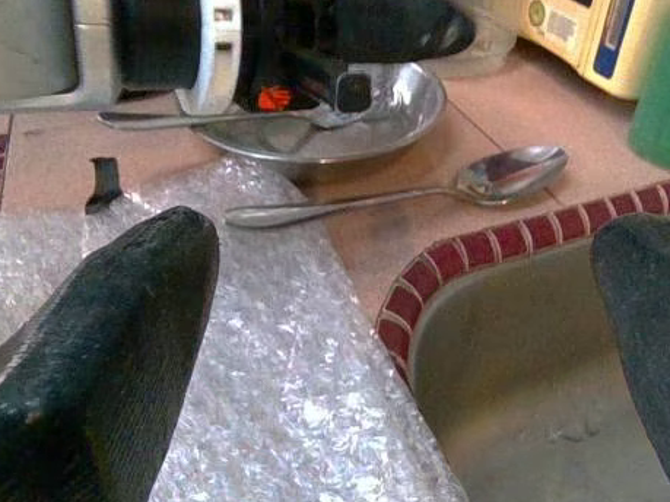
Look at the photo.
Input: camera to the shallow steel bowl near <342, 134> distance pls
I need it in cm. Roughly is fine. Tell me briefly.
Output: Around 36cm.
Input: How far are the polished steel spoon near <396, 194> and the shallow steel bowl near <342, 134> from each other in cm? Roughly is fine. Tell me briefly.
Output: Around 7cm, point to point.
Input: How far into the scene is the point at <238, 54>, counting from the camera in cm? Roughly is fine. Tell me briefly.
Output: It's about 19cm away.
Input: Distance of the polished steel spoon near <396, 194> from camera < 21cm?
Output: no
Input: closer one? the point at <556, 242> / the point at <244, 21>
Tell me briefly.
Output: the point at <244, 21>
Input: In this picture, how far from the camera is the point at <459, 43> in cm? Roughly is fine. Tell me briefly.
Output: I'd estimate 24cm.
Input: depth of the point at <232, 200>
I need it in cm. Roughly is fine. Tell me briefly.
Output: 29cm from the camera.
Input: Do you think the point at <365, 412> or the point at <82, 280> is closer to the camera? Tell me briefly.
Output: That's the point at <82, 280>.
